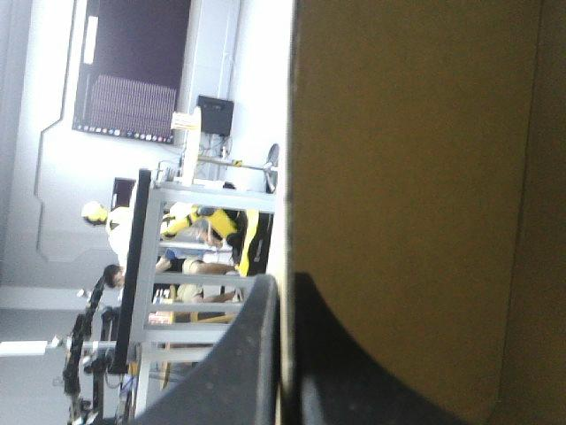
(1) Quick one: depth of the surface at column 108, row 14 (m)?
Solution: About 4.759 m from the camera.
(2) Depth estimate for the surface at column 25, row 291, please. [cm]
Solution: I'd estimate 479.4 cm.
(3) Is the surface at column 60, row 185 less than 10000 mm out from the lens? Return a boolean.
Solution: true
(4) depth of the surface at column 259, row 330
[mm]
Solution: Maybe 86 mm.
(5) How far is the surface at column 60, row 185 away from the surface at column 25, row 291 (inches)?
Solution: 47.7 in
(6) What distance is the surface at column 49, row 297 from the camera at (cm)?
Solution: 487.8 cm or so.
